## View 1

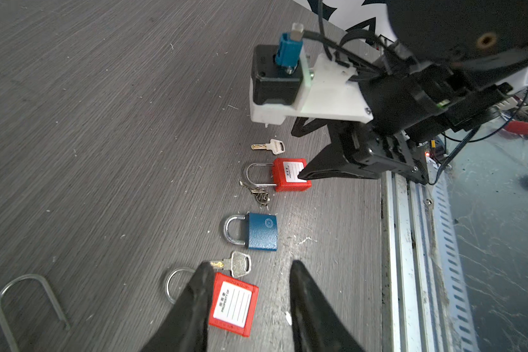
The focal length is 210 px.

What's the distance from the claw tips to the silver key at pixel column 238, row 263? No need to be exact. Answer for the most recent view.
15 centimeters.
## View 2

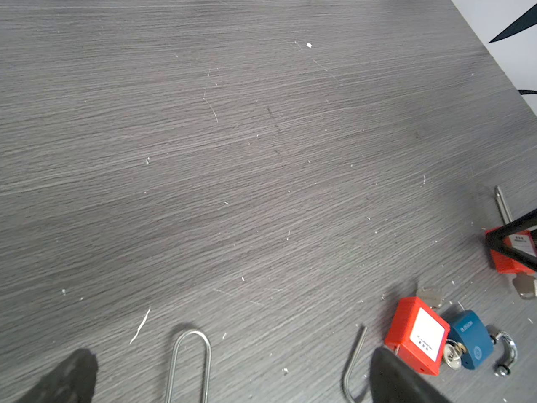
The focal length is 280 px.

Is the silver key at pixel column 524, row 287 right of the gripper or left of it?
Right.
